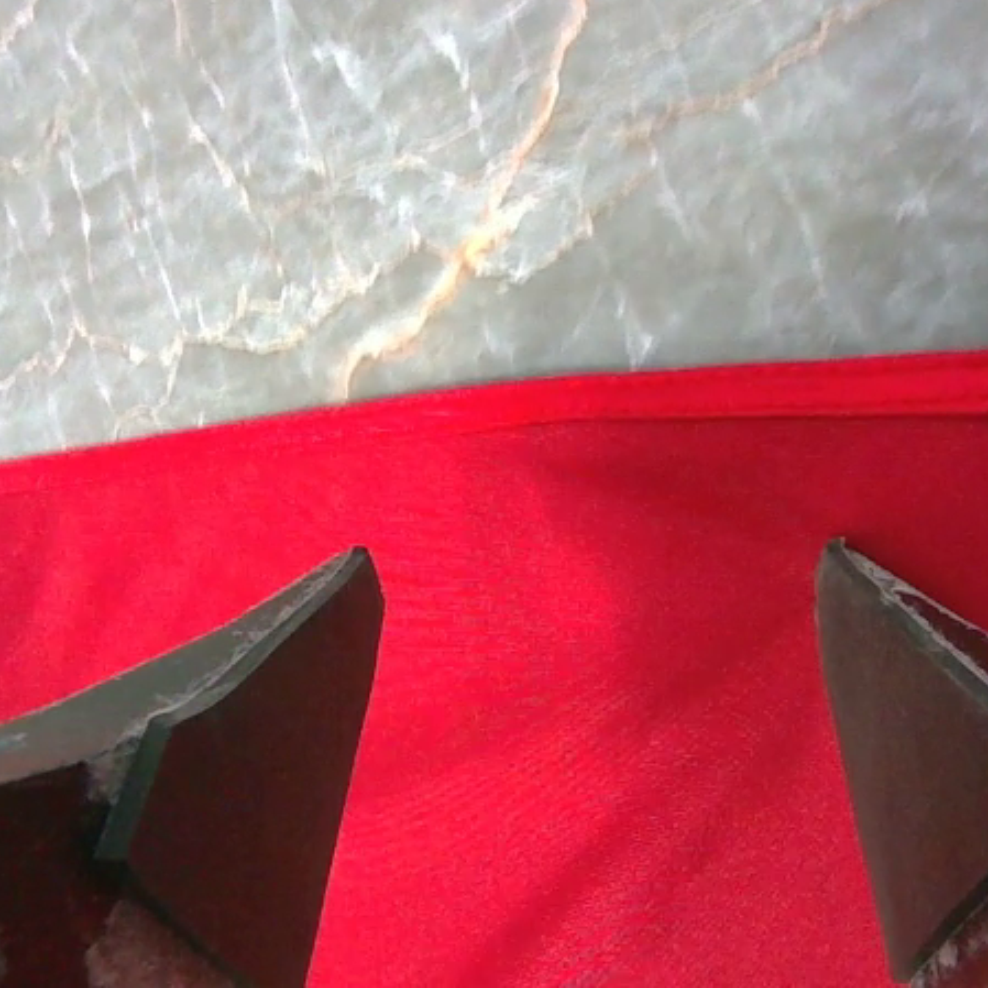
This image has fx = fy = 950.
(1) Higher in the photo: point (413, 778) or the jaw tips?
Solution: the jaw tips
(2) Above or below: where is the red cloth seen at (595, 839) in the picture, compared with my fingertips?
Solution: below
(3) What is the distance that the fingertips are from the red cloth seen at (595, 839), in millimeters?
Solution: 61
